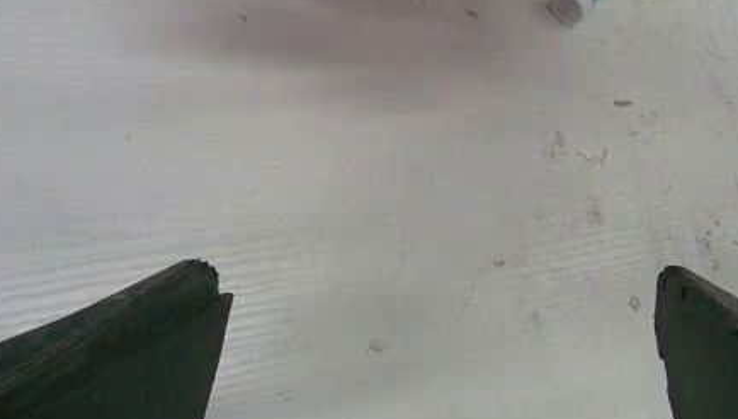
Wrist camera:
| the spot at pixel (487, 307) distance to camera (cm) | 33 |
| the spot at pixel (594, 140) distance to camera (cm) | 38 |
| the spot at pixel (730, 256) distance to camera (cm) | 38 |
